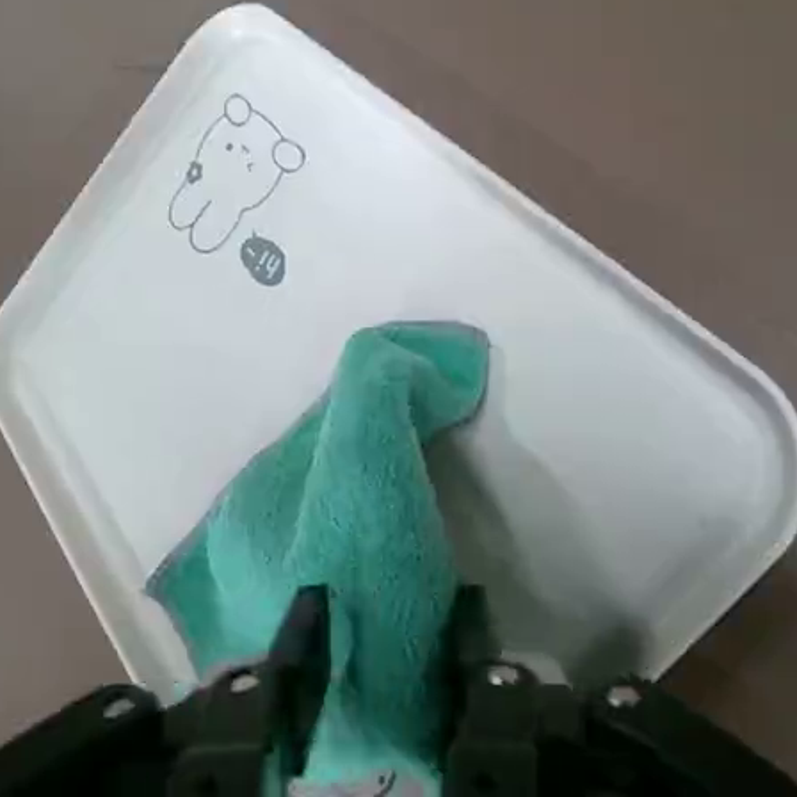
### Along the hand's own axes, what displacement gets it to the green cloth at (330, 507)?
left 0.6 in, then up 0.9 in, then forward 0.3 in

